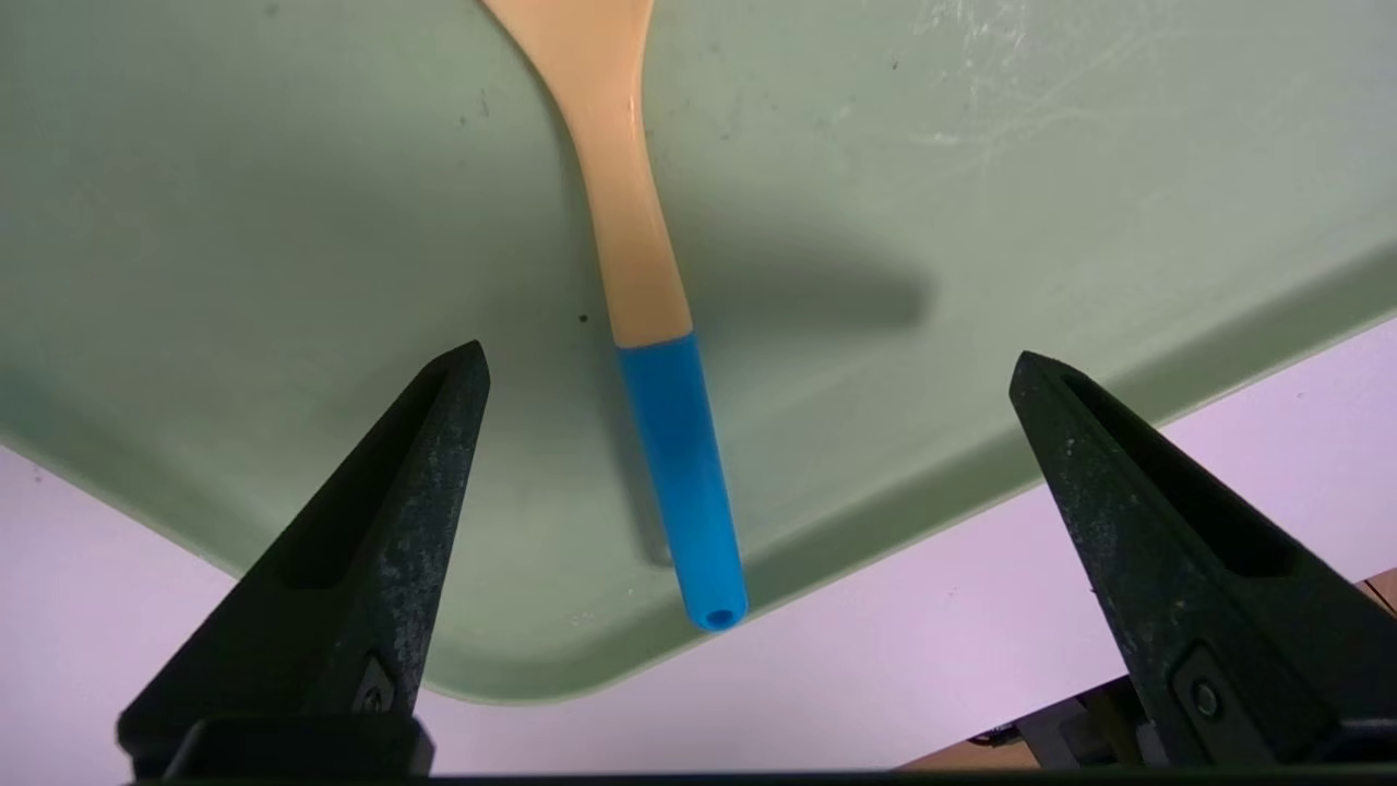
Operator: Let's figure out how wide the blue handle at [661, 367] is. Tell me briefly.
Robot: That'd be about 1.3 cm.
Operator: What's the distance to the blue handle at [661, 367] from the camera position? Tell me briefly.
Robot: Looks like 12.1 cm.
